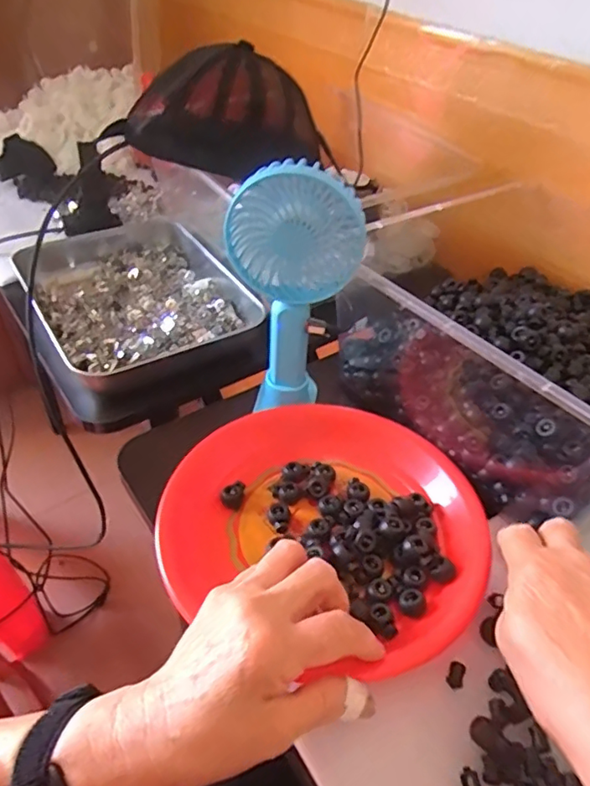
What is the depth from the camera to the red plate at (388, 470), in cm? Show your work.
Edge pixels: (154, 543), (490, 543)
Physical size parallel to the image plane: about 25.2 cm
Size in pixels = 490 - 154 = 336 px
Focal length: about 550 px
Depth = focal length * physical size / size in pixels = 550 * 25.2 / 336 = 41.2 cm
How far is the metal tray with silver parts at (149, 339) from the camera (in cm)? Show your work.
Edge pixels: (33, 326), (267, 326)
Physical size parallel to the image plane: about 25.2 cm
Size in pixels = 267 - 33 = 234 px
Depth = focal length * physical size / size in pixels = 550 * 25.2 / 234 = 59.2 cm
